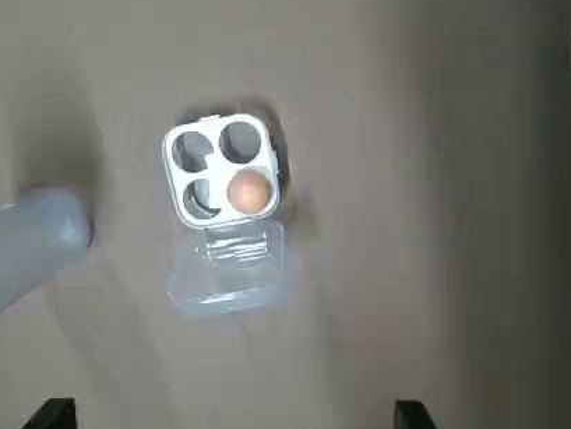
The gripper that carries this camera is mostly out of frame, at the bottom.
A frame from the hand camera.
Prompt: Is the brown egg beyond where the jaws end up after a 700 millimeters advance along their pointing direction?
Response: no

